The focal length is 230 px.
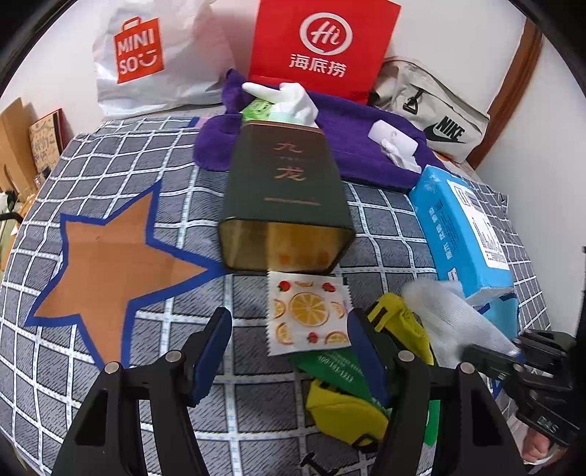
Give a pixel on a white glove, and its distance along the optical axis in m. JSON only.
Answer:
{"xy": [289, 99], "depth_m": 0.241}

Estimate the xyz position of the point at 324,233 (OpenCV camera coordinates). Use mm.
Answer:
(20, -12, 126)

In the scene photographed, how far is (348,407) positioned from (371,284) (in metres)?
0.104

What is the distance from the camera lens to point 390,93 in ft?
1.090

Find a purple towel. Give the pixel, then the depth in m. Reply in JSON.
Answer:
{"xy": [352, 147], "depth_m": 0.289}

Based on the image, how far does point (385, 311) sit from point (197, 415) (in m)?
0.144

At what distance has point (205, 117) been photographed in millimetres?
272

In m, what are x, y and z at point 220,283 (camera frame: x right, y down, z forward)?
(-0.049, 0.021, 0.153)

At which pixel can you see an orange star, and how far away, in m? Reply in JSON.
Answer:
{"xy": [106, 264], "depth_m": 0.137}

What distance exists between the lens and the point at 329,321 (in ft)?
0.456

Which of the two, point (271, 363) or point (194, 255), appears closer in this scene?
point (271, 363)

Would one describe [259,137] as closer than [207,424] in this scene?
No

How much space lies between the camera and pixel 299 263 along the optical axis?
0.155m

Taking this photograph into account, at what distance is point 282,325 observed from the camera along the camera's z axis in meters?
0.134

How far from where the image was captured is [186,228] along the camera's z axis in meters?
0.169

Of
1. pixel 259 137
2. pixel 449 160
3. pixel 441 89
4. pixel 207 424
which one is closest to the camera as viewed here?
pixel 207 424

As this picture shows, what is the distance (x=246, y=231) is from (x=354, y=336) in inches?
3.11

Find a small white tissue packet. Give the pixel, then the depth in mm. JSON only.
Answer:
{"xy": [394, 141], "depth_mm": 300}

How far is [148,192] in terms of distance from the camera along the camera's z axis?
0.600 ft

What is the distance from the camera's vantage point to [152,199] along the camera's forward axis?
0.179 metres

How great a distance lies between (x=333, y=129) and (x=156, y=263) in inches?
12.29

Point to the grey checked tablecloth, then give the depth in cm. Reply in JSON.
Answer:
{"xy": [110, 176], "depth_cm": 18.4}

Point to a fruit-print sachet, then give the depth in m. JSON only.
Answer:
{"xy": [308, 315], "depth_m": 0.140}
